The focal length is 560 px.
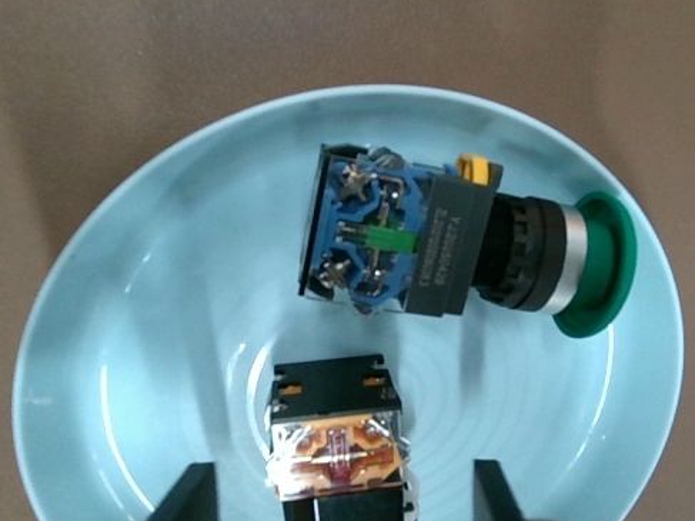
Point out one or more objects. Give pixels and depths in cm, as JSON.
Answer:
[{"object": "pale blue plate", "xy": [136, 354], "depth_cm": 15.5}, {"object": "blue-and-green switch", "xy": [406, 230], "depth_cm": 12.4}, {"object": "orange switch", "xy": [337, 473], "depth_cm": 14.1}]

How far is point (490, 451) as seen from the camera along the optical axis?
18.3cm

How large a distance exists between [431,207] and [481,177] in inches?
0.56

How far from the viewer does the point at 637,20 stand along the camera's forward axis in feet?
0.475

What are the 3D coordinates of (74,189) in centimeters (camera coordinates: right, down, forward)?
(-6.9, -1.8, 14.3)

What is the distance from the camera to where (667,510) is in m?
0.204

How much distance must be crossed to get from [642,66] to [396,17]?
7.1 cm

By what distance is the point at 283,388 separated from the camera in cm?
15.1

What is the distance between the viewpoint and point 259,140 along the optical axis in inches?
5.36

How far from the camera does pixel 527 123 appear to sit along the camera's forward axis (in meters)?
0.128

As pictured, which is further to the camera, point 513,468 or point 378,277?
point 513,468

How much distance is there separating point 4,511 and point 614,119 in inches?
8.43

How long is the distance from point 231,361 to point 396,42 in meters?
0.098

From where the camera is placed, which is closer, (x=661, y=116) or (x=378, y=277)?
(x=378, y=277)

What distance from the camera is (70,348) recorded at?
145 mm

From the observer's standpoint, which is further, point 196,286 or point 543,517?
point 543,517

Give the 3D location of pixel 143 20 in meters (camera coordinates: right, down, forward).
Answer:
(-0.048, -0.056, 0.133)

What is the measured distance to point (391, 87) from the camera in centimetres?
12.2
